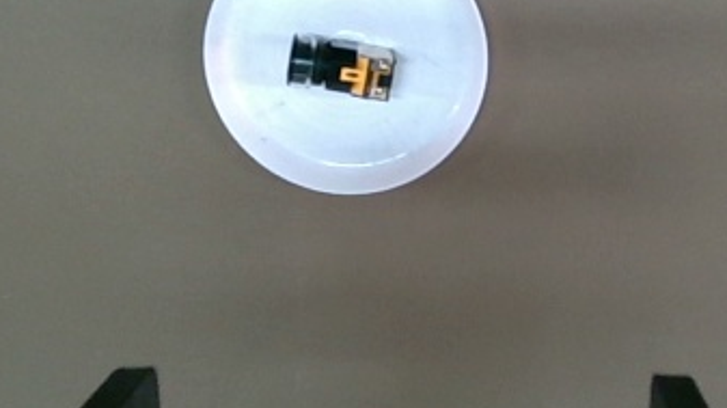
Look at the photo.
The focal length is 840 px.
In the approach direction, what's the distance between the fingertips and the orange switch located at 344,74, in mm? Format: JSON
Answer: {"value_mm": 372}
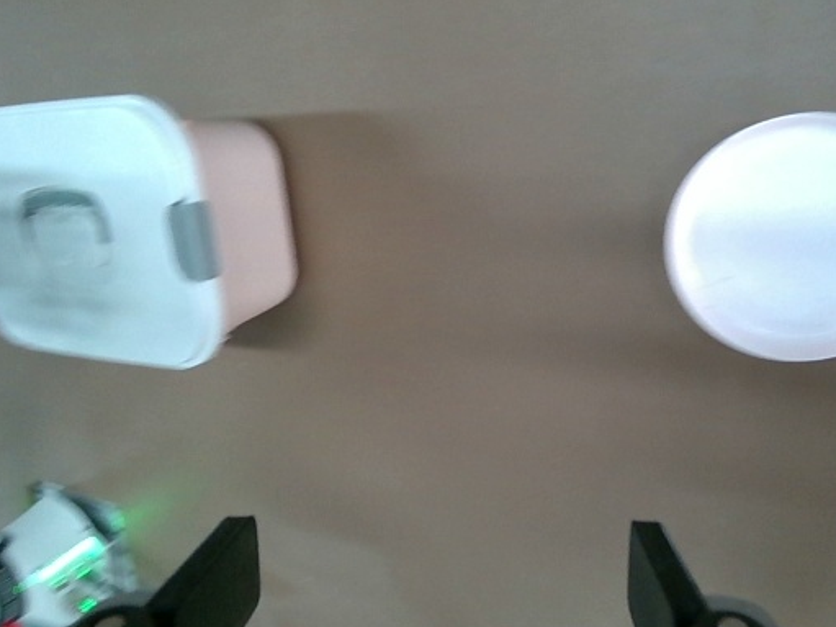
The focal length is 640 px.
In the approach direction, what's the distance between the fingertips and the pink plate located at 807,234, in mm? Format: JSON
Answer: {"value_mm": 319}
